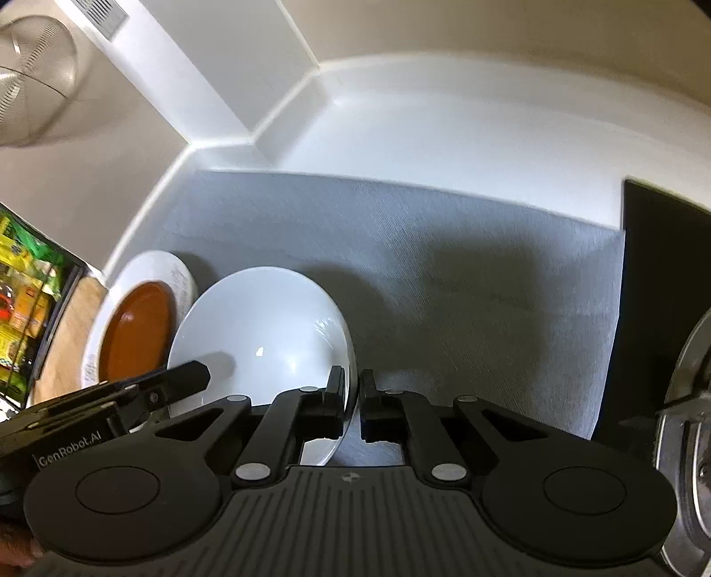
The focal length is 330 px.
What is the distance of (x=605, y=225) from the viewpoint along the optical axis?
193mm

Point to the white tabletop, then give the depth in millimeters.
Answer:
(444, 133), 292 millimeters

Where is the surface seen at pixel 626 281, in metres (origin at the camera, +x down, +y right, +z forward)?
(-0.012, 0.191, 0.170)

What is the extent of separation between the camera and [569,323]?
17.4 centimetres

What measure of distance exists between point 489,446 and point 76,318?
648 mm

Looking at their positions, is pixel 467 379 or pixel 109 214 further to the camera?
pixel 109 214

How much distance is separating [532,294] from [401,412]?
0.151 m

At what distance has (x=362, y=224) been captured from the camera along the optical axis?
27.3cm

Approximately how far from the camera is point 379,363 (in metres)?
0.220

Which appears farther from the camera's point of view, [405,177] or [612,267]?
[405,177]

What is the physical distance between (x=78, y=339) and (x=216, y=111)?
421mm

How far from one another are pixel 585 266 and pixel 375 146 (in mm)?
235

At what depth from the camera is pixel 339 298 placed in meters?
0.255

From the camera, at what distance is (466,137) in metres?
0.279

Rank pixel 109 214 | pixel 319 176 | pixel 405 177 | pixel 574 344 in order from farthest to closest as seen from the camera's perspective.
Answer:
pixel 109 214 > pixel 319 176 > pixel 405 177 > pixel 574 344

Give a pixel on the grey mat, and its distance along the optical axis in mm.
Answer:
[466, 275], 219 mm

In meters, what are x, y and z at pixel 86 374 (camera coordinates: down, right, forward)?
(0.096, -0.331, 0.318)

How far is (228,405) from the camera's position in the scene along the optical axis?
86 millimetres

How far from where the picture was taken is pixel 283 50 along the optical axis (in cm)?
31.7
